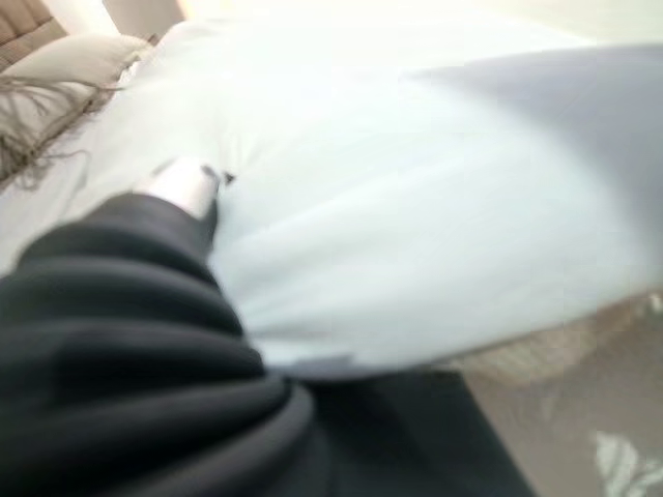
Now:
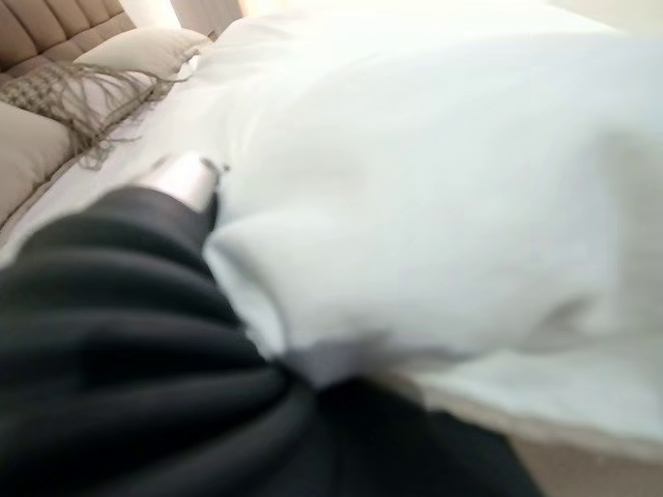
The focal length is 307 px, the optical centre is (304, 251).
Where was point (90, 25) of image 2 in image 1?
[16, 34]
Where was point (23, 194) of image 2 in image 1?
out of view
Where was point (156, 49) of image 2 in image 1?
[92, 57]
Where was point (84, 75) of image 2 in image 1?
[13, 88]
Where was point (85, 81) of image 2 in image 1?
[14, 95]
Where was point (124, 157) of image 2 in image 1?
[65, 174]
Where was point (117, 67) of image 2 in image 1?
[50, 79]
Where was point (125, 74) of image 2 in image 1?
[59, 85]
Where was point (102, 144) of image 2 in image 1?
[38, 161]
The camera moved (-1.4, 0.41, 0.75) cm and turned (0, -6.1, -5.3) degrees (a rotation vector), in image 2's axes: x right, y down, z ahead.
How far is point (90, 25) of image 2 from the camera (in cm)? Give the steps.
Match in image 1: (16, 34)
Lens distortion: too large to triangulate
Depth by eye ≈ 124.8 cm
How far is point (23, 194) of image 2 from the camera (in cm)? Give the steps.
Match in image 1: out of view, so can't triangulate
Depth by eye ≈ 62.9 cm
